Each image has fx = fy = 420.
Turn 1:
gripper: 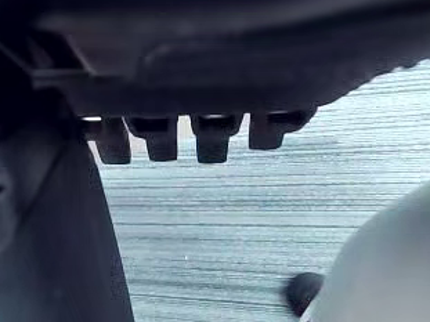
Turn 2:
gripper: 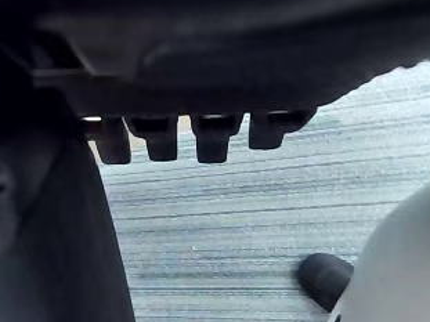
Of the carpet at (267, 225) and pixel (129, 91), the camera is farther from the carpet at (267, 225).
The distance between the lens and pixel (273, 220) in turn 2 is 63.8 cm.
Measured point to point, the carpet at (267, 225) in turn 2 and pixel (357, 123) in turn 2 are 19.7 cm apart.
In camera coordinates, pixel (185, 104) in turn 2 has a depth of 7.1 cm.
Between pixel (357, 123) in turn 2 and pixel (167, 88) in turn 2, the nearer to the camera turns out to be pixel (167, 88) in turn 2.
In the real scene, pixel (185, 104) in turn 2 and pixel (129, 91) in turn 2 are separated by 1.0 cm, point to point.
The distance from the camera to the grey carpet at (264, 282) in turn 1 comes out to 61.7 cm.
